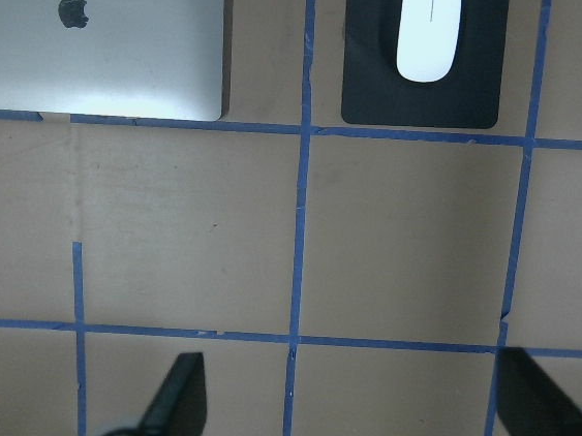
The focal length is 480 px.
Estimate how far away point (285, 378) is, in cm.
56.3
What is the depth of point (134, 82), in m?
0.498
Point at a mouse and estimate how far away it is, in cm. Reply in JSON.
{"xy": [430, 14], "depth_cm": 46.9}
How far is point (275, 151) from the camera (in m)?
0.517
